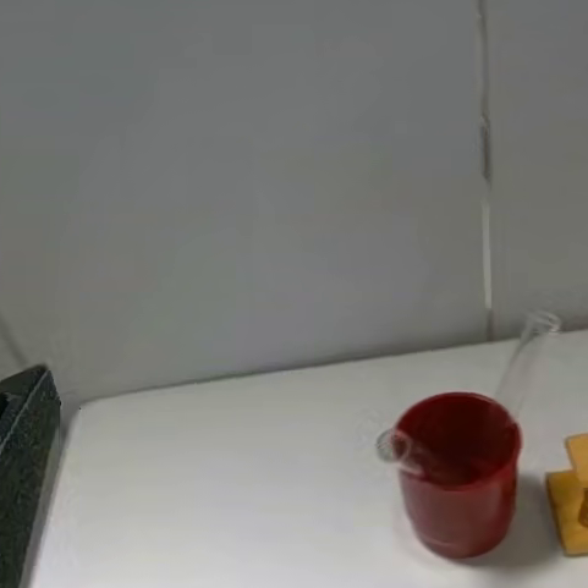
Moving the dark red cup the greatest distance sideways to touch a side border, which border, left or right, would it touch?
Left
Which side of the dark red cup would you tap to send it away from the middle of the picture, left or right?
Left
